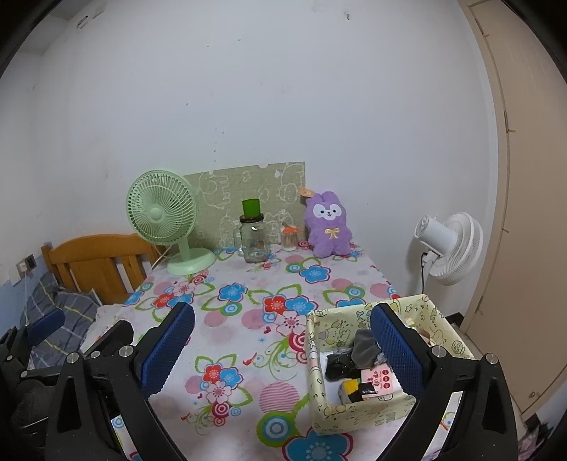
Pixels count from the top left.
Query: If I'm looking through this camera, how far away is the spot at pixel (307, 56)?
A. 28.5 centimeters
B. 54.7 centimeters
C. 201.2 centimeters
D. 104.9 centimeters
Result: B. 54.7 centimeters
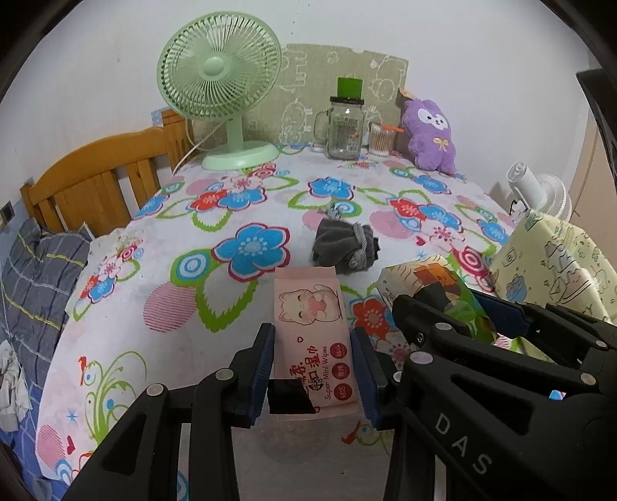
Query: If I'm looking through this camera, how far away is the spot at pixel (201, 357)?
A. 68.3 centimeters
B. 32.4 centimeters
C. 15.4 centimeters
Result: C. 15.4 centimeters
